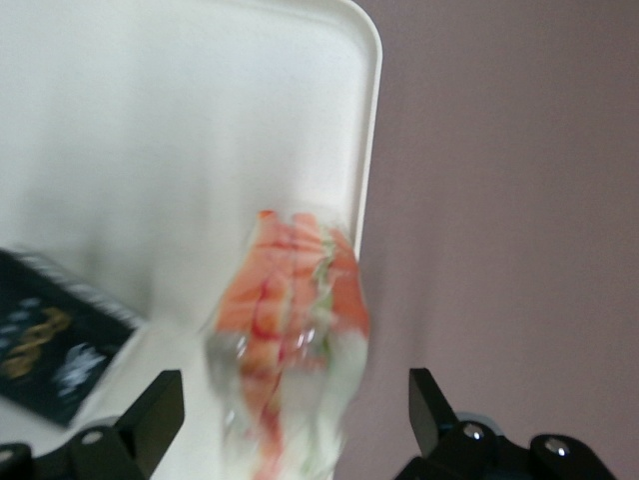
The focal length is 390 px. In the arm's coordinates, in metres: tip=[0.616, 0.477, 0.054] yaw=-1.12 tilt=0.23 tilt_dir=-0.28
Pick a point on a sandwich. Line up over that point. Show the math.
Sandwich: at (291, 311)
Spot straight below the gripper: (299, 372)
Error right in the picture: about -0.003 m
Error up in the picture: about 0.024 m
Picture right, in the arm's axes = (cos(yaw), sin(yaw)) = (cos(-1.12), sin(-1.12)) = (0.436, -0.900)
Picture up, in the arm's axes = (-sin(yaw), cos(yaw)) = (0.900, 0.436)
Move = error right * picture right + error up * picture up = -0.003 * (0.436, -0.900) + 0.024 * (0.900, 0.436) = (0.020, 0.013) m
Goal = tip + move = (0.616, 0.477) + (0.020, 0.013) = (0.636, 0.490) m
Length of the move = sqrt(0.020^2 + 0.013^2) = 0.024 m
Lined up to begin with (within 0.02 m)? 0.024 >= 0.02, so no
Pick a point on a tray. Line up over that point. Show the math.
Tray: at (201, 120)
Spot straight below the gripper: (299, 372)
Error right in the picture: about -0.047 m
Error up in the picture: about 0.123 m
Picture right, in the arm's axes = (cos(yaw), sin(yaw)) = (cos(-1.12), sin(-1.12)) = (0.436, -0.900)
Picture up, in the arm's axes = (-sin(yaw), cos(yaw)) = (0.900, 0.436)
Move = error right * picture right + error up * picture up = -0.047 * (0.436, -0.900) + 0.123 * (0.900, 0.436) = (0.090, 0.096) m
Goal = tip + move = (0.616, 0.477) + (0.090, 0.096) = (0.706, 0.573) m
Length of the move = sqrt(0.090^2 + 0.096^2) = 0.132 m
Lined up to begin with (within 0.02 m)? 0.132 >= 0.02, so no
